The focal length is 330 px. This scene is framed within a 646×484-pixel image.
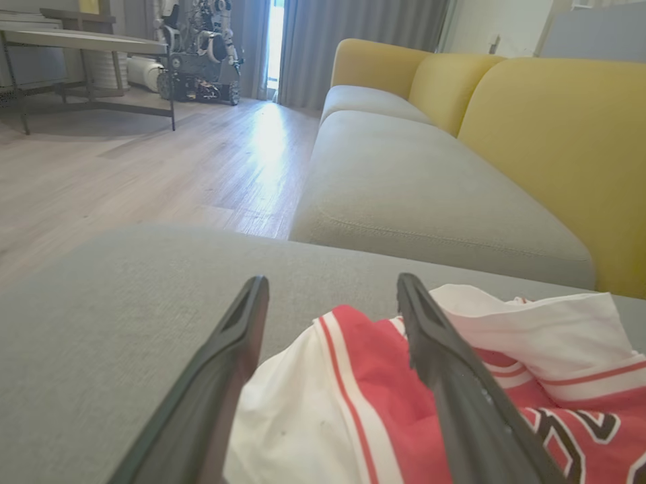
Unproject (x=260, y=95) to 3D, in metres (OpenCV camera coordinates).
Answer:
(-0.649, -1.520, 3.471)

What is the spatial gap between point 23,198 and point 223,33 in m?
2.41

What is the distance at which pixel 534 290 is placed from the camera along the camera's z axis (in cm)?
37.4

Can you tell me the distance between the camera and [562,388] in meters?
0.20

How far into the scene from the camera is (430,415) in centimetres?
18.7

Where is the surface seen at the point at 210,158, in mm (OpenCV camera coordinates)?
(-571, -421, 1700)

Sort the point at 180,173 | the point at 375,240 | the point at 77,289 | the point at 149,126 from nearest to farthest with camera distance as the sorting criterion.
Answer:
the point at 77,289, the point at 375,240, the point at 180,173, the point at 149,126

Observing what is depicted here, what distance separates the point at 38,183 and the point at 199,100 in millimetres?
2001

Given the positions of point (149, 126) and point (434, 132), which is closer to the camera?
point (434, 132)

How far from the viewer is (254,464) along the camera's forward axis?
0.16 m

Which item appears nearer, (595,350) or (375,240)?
(595,350)

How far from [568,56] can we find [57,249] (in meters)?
1.92

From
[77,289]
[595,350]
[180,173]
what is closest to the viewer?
[595,350]

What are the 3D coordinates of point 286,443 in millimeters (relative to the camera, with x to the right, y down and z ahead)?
(-19, 105, 166)

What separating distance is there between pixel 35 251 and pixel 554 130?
4.596 feet

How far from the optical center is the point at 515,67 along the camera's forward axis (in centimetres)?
114.5

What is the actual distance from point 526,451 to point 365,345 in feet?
0.56

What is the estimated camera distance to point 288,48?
3269 mm

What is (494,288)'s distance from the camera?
14.25 inches

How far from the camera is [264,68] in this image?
335.3 centimetres

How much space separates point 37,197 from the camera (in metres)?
1.11

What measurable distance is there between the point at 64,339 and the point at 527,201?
0.84 meters

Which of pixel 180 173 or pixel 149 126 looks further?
pixel 149 126
